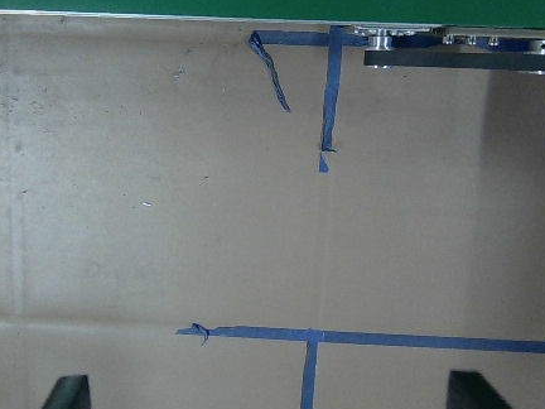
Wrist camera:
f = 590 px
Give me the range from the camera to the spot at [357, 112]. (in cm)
46
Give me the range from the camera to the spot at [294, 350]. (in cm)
50
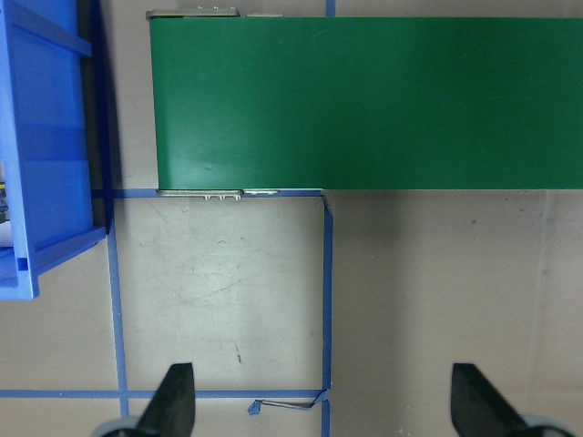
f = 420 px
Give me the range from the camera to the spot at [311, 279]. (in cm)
48
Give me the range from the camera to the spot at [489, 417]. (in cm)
12
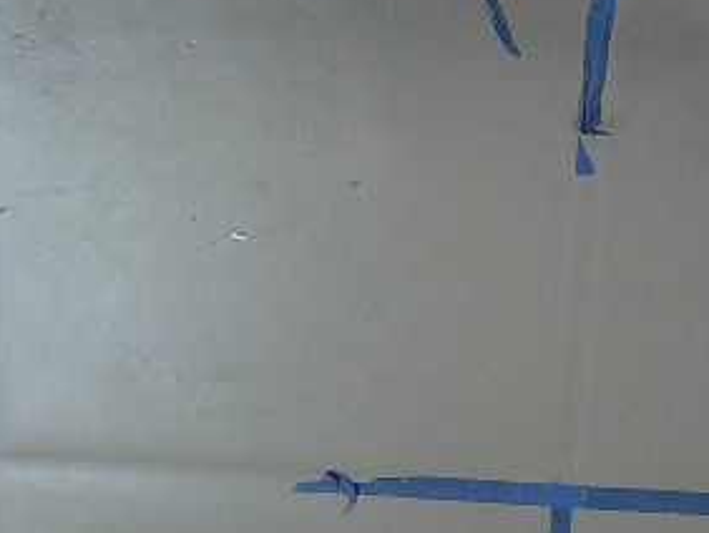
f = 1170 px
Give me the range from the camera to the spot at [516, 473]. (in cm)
50
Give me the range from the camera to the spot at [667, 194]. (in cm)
47
